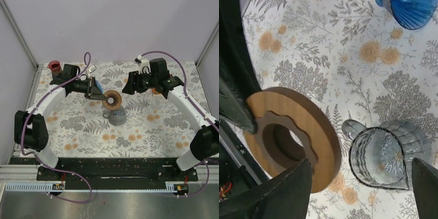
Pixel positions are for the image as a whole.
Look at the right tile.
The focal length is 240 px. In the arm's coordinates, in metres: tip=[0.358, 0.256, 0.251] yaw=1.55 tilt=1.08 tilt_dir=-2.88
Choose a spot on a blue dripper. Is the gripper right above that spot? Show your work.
Blue dripper: pixel (409, 0)
Going straight down, the gripper lands at: (434, 165)
Gap right in the picture ≈ -0.016 m
Gap up in the picture ≈ 0.247 m
Picture right, in the arm's axes = (cos(yaw), sin(yaw)) = (cos(1.55), sin(1.55)) = (0.021, 1.000)
Picture up, in the arm's axes = (-sin(yaw), cos(yaw)) = (-1.000, 0.021)
Move = gap right * picture right + gap up * picture up = -0.016 * (0.021, 1.000) + 0.247 * (-1.000, 0.021) = (-0.247, -0.011) m
Target = tip + move = (0.358, 0.256) + (-0.247, -0.011) = (0.111, 0.245) m
Length of the move = sqrt((-0.247)^2 + (-0.011)^2) = 0.247 m
Lined up (within 0.02 m)? 0.247 >= 0.02, so no
